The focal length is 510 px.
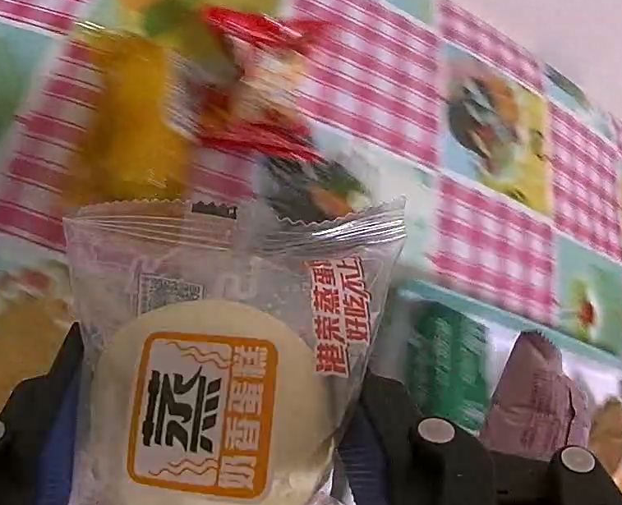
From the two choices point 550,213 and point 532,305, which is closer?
point 532,305

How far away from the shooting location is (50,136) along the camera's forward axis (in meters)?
0.226

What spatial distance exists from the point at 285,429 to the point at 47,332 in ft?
0.526

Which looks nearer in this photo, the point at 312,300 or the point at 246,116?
the point at 312,300

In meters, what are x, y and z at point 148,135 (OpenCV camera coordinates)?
(-0.068, -0.049, 0.201)

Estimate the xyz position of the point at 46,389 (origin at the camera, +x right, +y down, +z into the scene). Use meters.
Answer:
(-0.048, 0.027, 0.083)

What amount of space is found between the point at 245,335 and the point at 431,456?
40 millimetres

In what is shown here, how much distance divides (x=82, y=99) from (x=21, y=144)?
1.64 inches

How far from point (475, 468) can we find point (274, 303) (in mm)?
50

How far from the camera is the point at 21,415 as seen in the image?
7.5 centimetres

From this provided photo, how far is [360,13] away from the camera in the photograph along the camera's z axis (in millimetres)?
337

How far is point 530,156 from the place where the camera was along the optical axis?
0.382 m

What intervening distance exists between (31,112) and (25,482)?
218 mm

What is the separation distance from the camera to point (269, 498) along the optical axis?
0.084 meters

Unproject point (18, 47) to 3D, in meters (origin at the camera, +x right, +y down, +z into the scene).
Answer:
(-0.159, -0.114, 0.229)

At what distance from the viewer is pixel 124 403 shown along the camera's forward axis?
8.7 cm

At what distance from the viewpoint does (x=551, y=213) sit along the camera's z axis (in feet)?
1.239

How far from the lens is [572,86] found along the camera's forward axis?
0.447 metres

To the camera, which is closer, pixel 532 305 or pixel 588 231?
pixel 532 305

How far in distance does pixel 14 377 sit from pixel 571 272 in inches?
15.29

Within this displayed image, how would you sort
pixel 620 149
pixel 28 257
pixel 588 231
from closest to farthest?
1. pixel 28 257
2. pixel 588 231
3. pixel 620 149

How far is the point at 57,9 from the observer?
24.4 cm

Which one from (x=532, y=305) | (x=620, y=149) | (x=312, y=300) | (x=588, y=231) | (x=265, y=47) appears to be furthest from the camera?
(x=620, y=149)
